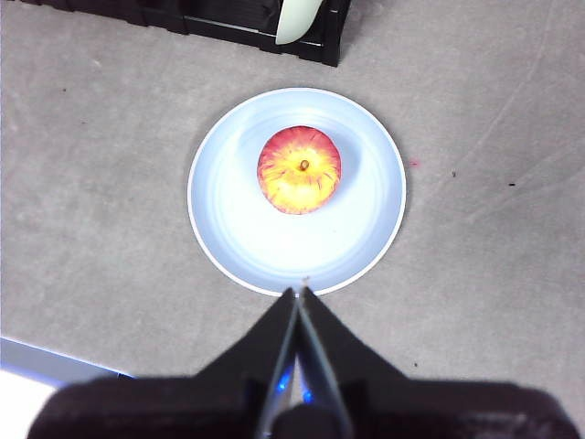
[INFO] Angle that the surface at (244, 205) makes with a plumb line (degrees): 89 degrees
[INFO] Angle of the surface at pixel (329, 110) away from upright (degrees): 31 degrees
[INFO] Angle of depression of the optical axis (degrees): 76 degrees
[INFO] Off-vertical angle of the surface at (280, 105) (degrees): 35 degrees
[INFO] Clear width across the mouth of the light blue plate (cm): 19 cm
